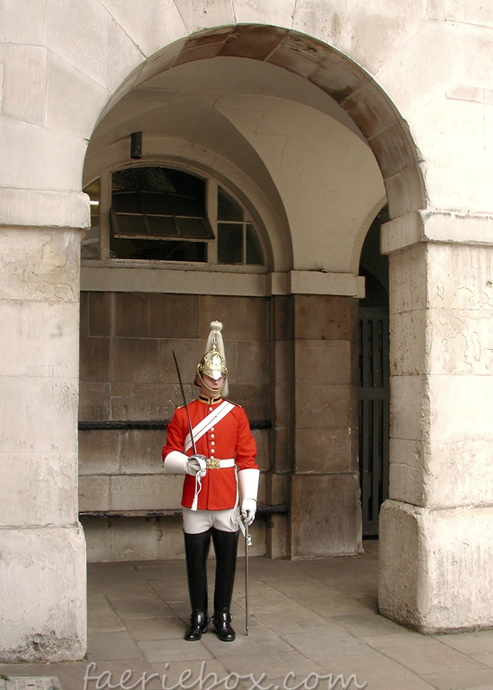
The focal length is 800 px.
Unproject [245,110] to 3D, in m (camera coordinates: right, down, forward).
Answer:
(-0.01, -2.13, 7.31)

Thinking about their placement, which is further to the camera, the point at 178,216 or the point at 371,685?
the point at 178,216

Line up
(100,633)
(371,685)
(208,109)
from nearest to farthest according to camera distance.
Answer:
(371,685), (100,633), (208,109)

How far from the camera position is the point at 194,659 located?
451 centimetres

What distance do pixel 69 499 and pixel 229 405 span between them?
1.19 metres

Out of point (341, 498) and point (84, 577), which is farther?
point (341, 498)

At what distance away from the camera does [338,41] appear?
16.8ft

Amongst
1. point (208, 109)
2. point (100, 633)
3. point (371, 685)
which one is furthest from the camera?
point (208, 109)

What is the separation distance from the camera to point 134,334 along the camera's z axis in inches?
302

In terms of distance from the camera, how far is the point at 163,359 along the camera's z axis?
774 cm

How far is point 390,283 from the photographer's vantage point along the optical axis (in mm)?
5673

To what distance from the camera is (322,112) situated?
7.37 meters

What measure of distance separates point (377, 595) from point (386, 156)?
328 cm

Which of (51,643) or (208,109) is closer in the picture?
(51,643)

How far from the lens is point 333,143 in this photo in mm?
7776

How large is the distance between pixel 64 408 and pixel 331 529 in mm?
4022

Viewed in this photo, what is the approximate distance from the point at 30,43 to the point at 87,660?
3.49m

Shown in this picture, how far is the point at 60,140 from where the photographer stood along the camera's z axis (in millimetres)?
4575

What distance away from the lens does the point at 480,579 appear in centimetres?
519

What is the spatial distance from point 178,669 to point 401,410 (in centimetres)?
226

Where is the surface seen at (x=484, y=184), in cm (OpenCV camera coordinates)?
(161, -109, 543)

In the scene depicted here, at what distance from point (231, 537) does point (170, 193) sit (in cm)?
419

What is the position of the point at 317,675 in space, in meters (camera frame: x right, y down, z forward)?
(0.39, 1.79, 4.33)
